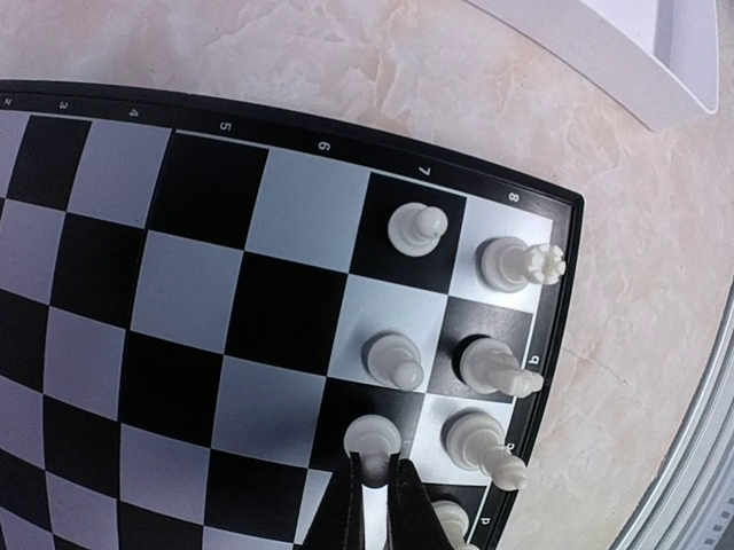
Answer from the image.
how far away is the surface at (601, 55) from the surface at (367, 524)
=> 19.9 cm.
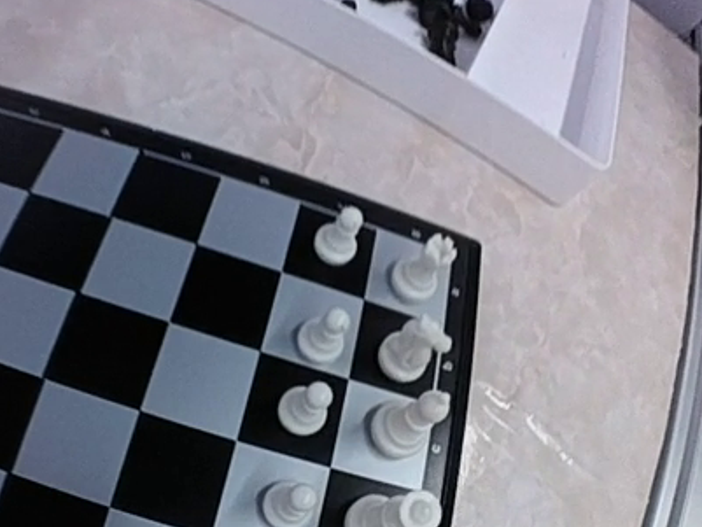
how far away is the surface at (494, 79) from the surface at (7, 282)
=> 27.5 cm.
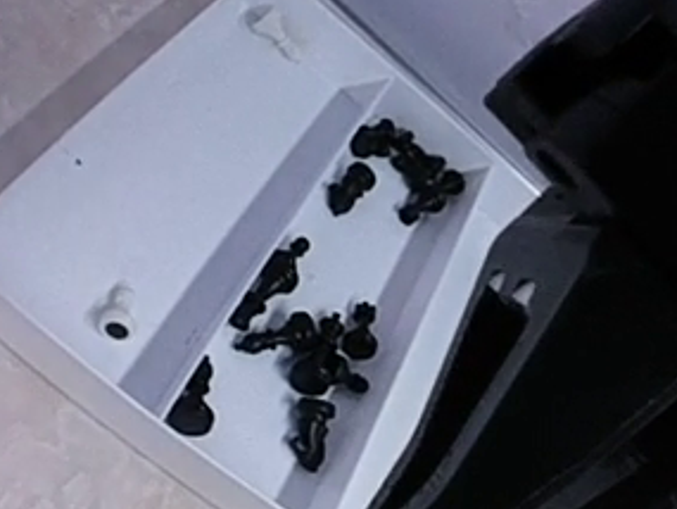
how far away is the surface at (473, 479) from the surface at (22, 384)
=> 25.8 cm.
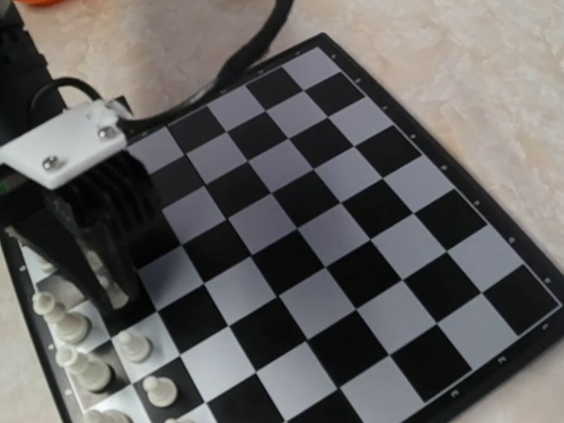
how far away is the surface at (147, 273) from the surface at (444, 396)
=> 18.6 cm.
